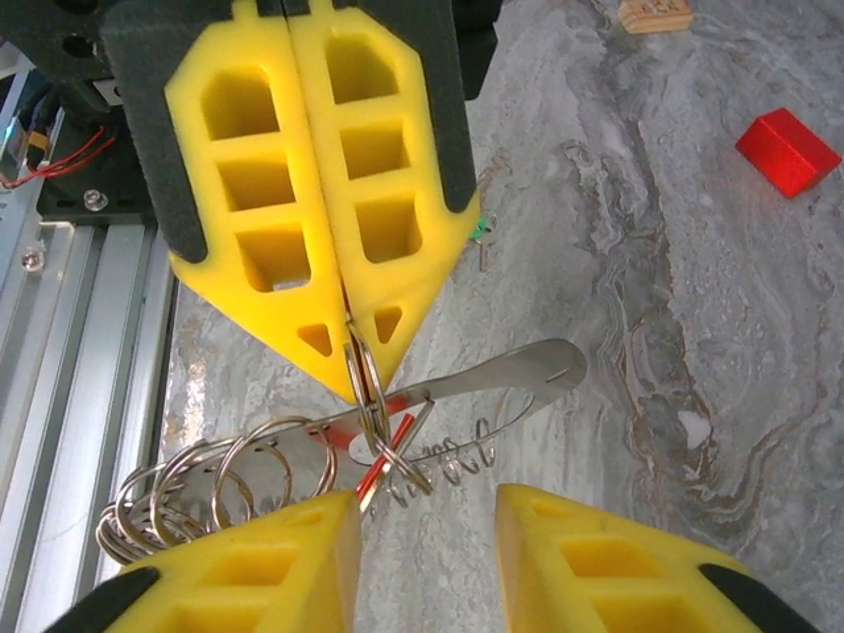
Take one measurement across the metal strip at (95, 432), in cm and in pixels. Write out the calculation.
Actual size ~ 2.9 cm
Endpoints: (63, 425), (117, 437)
Apparent size = sqrt((117 - 63)**2 + (437 - 425)**2) = 55 px
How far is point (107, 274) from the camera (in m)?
0.306
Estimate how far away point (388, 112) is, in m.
0.082
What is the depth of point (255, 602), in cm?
5.9
